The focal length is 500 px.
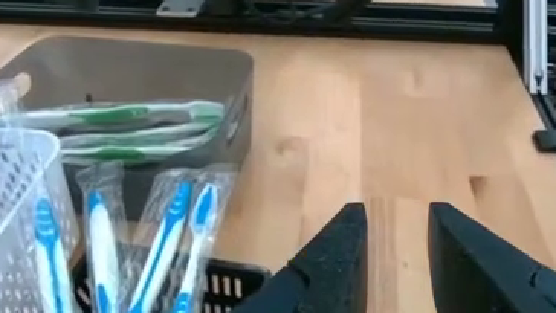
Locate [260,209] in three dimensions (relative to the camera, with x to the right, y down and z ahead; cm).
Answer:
(-1.2, 4.2, 39.9)

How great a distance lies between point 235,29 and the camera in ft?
2.049

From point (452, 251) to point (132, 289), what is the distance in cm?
23.9

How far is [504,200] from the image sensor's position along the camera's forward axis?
0.389 meters

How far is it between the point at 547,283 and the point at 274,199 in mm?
345

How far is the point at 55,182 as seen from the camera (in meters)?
0.327

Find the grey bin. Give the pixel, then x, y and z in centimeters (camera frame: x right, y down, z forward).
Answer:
[122, 119], at (-12.6, -3.1, 42.9)

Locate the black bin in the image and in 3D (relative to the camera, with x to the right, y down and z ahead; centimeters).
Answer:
[226,287], at (-2.9, 7.7, 30.1)

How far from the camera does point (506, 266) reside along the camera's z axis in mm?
71

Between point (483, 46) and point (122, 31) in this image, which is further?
point (122, 31)

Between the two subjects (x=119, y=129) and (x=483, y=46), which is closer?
(x=119, y=129)

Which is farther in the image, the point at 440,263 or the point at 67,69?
the point at 67,69

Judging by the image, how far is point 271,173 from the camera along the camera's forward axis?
431 mm

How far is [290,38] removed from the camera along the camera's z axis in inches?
24.19

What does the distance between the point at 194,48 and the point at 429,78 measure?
10.27 inches

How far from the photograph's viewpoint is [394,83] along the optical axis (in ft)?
1.746

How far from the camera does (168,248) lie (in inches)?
11.68

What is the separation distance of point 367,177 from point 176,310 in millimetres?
204

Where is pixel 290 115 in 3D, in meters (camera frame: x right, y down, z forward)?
(0.014, -0.041, 0.495)
